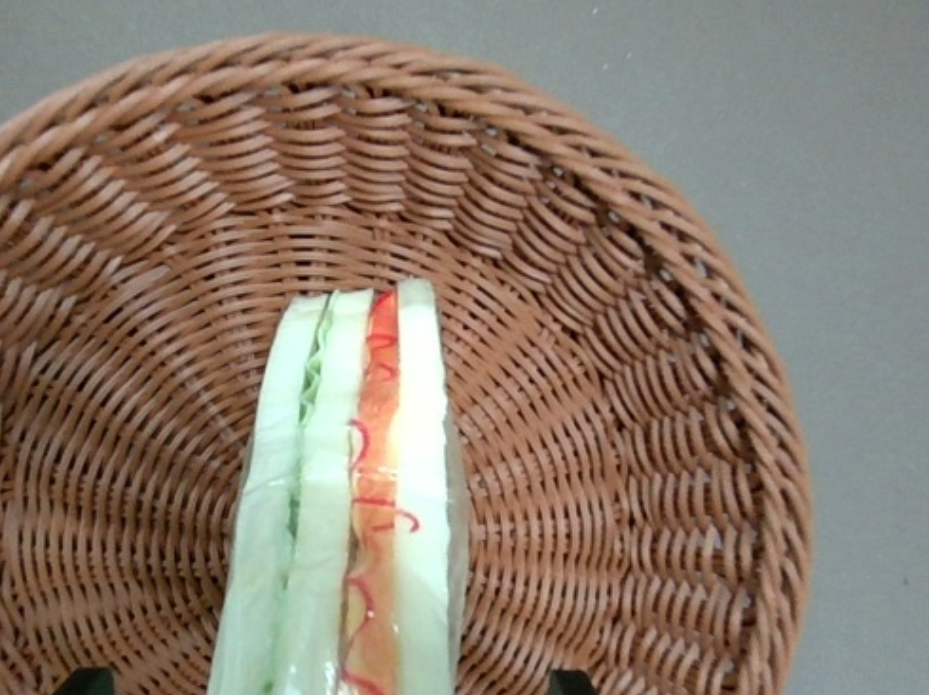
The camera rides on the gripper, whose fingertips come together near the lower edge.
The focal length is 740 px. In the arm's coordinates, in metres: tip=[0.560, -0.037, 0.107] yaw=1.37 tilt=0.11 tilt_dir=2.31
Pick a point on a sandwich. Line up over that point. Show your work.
Sandwich: at (340, 569)
Spot straight below the gripper: (337, 680)
Offset right in the image: about 0.001 m
Offset up in the image: about 0.027 m
Image right, in the arm's axes = (cos(yaw), sin(yaw)) = (cos(1.37), sin(1.37)) = (0.199, 0.980)
Image up, in the arm's axes = (-sin(yaw), cos(yaw)) = (-0.980, 0.199)
Move = offset right * image right + offset up * image up = 0.001 * (0.199, 0.980) + 0.027 * (-0.980, 0.199) = (-0.026, 0.006) m
Goal = tip + move = (0.560, -0.037) + (-0.026, 0.006) = (0.534, -0.031) m
Length of the move = sqrt((-0.026)^2 + 0.006^2) = 0.027 m
Lined up already (within 0.02 m)? 0.027 >= 0.02, so no
